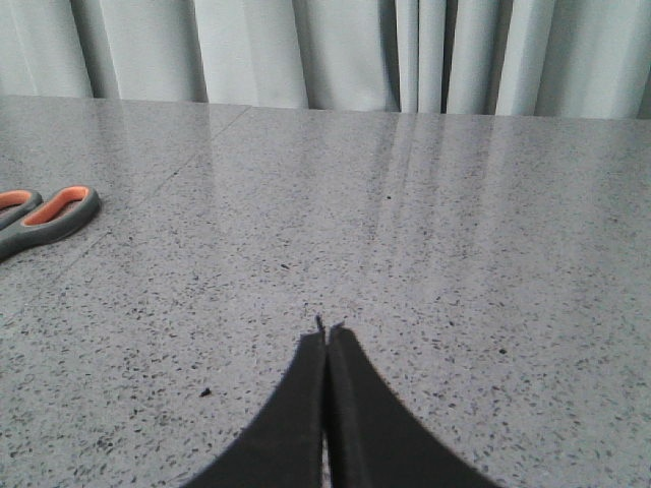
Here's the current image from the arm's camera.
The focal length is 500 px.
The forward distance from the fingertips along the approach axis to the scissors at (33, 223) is 208 millimetres.
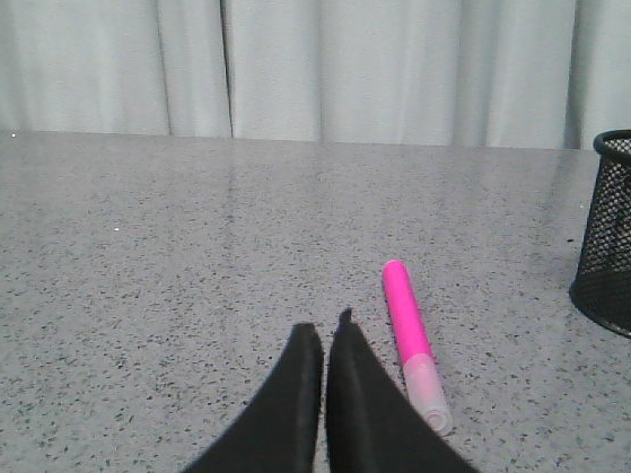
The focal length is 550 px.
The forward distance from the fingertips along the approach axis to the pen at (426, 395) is 97 millimetres.
